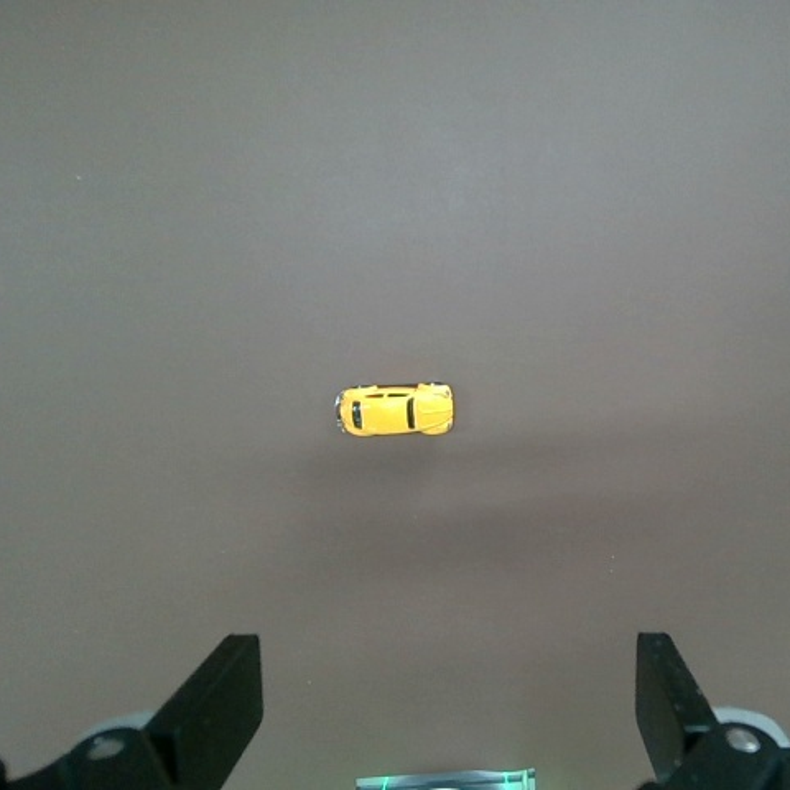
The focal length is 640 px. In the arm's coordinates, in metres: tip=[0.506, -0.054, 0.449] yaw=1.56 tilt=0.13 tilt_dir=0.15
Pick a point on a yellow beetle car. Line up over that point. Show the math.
Yellow beetle car: pixel (371, 410)
Spot straight below the gripper: (469, 366)
Error right in the image ≈ -0.091 m
Error up in the image ≈ -0.033 m
Image right, in the arm's axes = (cos(yaw), sin(yaw)) = (cos(1.56), sin(1.56)) = (0.011, 1.000)
Image up, in the arm's axes = (-sin(yaw), cos(yaw)) = (-1.000, 0.011)
Move = error right × image right + error up × image up = -0.091 × (0.011, 1.000) + (-0.033) × (-1.000, 0.011) = (0.032, -0.091) m
New position = tip + move = (0.506, -0.054) + (0.032, -0.091) = (0.538, -0.145) m
Length of the move = √(0.032² + (-0.091)²) = 0.096 m
Already lined up (within 0.02 m)? 0.096 ≥ 0.02, so no
